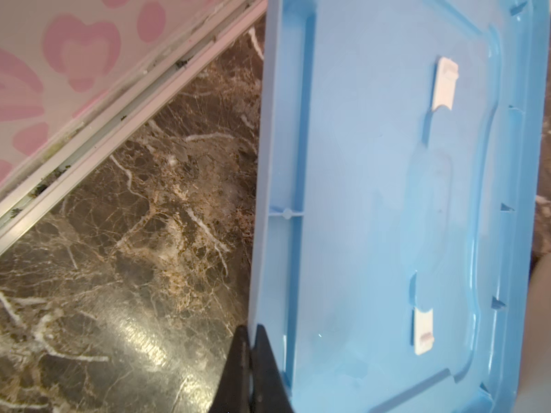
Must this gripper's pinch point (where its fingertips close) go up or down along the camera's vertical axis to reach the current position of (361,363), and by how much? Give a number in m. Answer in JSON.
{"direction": "down", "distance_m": 0.032}

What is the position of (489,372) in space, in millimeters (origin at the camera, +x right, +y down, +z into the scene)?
(162, 119, 199)

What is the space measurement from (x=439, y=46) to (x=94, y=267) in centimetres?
27.2

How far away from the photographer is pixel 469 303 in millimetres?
183

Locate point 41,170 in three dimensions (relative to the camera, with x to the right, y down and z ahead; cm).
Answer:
(-22.7, -3.3, 19.9)

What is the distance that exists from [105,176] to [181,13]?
177 millimetres

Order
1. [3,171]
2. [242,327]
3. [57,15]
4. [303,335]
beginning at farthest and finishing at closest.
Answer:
[3,171] > [57,15] > [303,335] > [242,327]

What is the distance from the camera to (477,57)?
16.8 cm

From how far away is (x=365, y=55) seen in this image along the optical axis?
122mm

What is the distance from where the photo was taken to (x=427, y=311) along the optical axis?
0.16 metres

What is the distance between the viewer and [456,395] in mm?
183

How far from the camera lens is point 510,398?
196mm

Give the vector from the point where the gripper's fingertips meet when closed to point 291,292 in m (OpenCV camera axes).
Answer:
(0.019, -0.012, 0.020)

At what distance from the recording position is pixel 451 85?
6.19 inches

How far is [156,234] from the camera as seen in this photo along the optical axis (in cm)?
17.8

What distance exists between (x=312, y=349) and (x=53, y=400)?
19.4 cm

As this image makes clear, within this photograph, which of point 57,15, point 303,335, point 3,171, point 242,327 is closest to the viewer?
point 242,327

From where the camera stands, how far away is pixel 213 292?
0.19 metres

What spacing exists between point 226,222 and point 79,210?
0.378ft

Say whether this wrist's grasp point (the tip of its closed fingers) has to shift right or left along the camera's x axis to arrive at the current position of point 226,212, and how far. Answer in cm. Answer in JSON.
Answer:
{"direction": "left", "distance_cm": 3.1}

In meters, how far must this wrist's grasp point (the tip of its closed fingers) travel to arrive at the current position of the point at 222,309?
0.10

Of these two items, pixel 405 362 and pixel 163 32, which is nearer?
pixel 405 362

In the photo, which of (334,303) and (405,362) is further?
(405,362)

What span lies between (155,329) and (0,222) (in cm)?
17.8

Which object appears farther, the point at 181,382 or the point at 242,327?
the point at 181,382

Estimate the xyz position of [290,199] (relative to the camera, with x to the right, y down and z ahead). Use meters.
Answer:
(0.006, -0.003, 0.107)

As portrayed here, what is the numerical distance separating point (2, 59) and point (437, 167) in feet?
0.94
